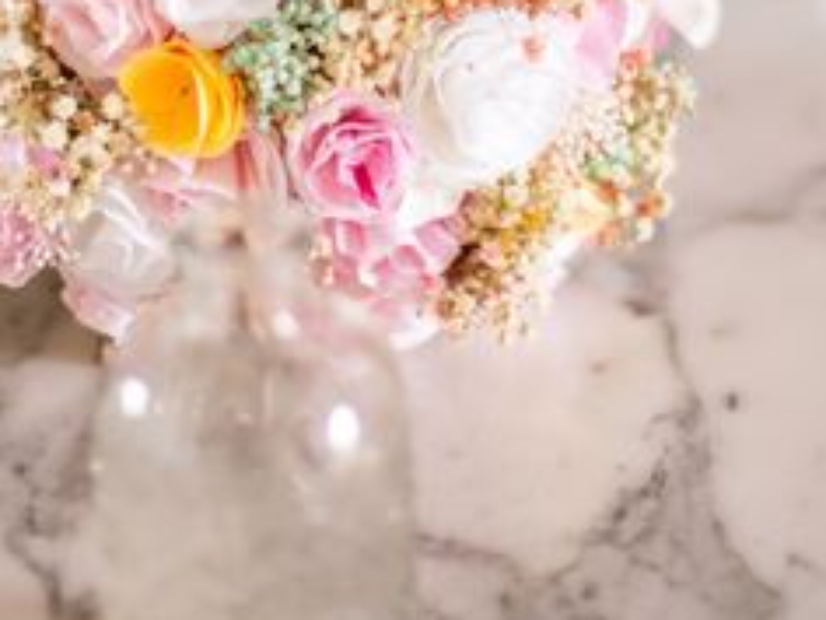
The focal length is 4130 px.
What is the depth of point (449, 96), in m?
1.049
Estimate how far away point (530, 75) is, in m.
1.052
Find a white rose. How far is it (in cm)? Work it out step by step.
Position in the image: (484, 103)
Edge pixels: (407, 215), (540, 22)
Apparent size = sqrt((540 - 407)**2 + (215 - 22)**2) = 234 px
Actual size ~ 6.0 cm
Depth = focal length * actual size / apparent size = 4130 * 6.0 / 234 = 105.9 cm
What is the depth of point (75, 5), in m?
1.051
